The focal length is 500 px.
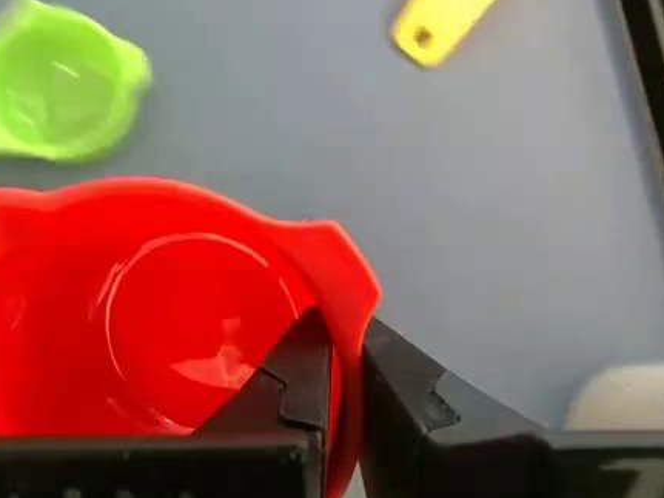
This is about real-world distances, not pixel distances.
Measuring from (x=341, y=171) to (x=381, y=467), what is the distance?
19.8cm

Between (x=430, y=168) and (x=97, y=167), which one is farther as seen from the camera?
(x=430, y=168)

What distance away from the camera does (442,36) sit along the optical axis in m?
0.273

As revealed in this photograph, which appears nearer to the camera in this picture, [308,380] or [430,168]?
[308,380]

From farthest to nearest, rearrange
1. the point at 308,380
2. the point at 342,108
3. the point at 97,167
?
the point at 342,108
the point at 97,167
the point at 308,380

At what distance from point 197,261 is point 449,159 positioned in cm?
18.2

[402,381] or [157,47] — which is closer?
[402,381]

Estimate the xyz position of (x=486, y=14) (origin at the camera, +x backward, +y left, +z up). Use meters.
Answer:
(-0.289, -0.086, 0.132)

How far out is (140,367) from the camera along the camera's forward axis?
0.422 ft

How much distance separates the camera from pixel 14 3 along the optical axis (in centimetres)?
23.0

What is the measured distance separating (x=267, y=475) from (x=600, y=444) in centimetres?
2.4

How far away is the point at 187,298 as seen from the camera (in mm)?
130

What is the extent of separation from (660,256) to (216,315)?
0.908 ft

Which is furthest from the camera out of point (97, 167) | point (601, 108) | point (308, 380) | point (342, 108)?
point (601, 108)

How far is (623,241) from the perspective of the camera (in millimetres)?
295

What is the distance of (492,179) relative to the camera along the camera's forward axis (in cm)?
27.9

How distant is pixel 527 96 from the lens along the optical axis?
290mm

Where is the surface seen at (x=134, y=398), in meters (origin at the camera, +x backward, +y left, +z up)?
(-0.128, 0.052, -0.039)

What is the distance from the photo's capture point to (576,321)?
0.928ft

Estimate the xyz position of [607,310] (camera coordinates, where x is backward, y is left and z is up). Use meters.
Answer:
(-0.288, -0.153, -0.034)

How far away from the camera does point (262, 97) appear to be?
25.4 cm

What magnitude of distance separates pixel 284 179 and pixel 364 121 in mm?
54

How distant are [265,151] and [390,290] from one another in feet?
0.311
